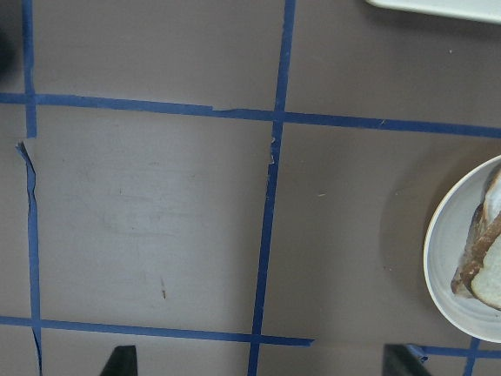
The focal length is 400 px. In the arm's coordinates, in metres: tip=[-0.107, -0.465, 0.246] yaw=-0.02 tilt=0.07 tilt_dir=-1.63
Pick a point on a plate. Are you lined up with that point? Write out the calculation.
Plate: pixel (475, 318)
Where the gripper would land: (239, 221)
Gap right in the image: about 0.248 m
Gap up in the image: about -0.109 m
Image right, in the arm's axes = (cos(yaw), sin(yaw)) = (cos(-0.02), sin(-0.02)) = (1.000, -0.020)
Image up, in the arm's axes = (-sin(yaw), cos(yaw)) = (0.020, 1.000)
Move = gap right * image right + gap up * image up = 0.248 * (1.000, -0.020) + (-0.109) * (0.020, 1.000) = (0.246, -0.114) m
Goal = tip + move = (-0.107, -0.465) + (0.246, -0.114) = (0.139, -0.579) m
Distance to move = sqrt(0.246^2 + (-0.114)^2) = 0.271 m
Lined up (within 0.02 m)? 0.271 >= 0.02, so no
